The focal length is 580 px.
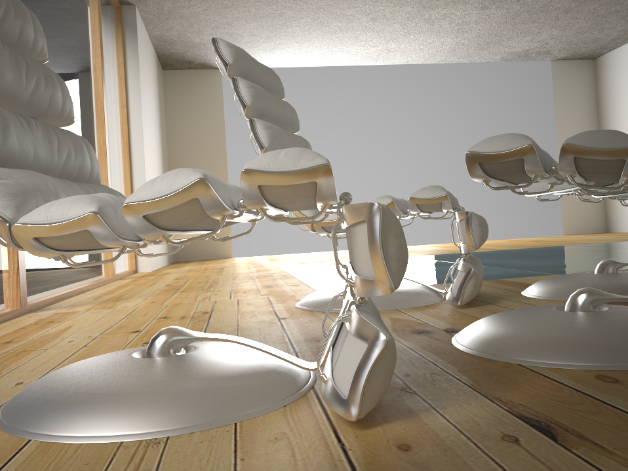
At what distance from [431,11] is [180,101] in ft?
10.9

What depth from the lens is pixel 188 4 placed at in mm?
5335

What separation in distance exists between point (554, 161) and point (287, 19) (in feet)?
16.3

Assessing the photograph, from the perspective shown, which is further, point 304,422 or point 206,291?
point 206,291

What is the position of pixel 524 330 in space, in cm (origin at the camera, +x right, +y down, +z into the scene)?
(42, 19, 116)

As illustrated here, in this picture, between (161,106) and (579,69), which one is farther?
(579,69)

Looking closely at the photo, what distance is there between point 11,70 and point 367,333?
81 centimetres

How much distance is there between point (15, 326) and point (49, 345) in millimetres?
549

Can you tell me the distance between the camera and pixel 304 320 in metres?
1.78

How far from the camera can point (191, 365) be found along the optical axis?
0.96 meters

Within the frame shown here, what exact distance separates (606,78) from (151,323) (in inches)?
312

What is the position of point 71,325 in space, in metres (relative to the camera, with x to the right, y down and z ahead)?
(-0.83, 0.31, 1.99)

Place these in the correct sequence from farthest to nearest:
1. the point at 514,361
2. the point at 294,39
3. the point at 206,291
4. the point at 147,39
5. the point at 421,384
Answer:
the point at 294,39 > the point at 147,39 > the point at 206,291 > the point at 514,361 > the point at 421,384

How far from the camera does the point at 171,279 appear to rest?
404cm

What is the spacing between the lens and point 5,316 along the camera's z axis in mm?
2225

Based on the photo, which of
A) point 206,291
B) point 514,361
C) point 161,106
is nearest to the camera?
point 514,361

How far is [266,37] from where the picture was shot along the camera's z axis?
635 cm

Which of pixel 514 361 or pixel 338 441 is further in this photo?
pixel 514 361

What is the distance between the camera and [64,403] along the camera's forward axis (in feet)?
2.83

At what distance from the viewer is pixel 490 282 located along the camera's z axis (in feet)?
8.38

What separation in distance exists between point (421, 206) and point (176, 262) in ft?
18.8

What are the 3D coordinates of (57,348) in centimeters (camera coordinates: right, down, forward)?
(-68, 30, 155)

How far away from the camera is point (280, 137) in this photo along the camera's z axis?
2.05m
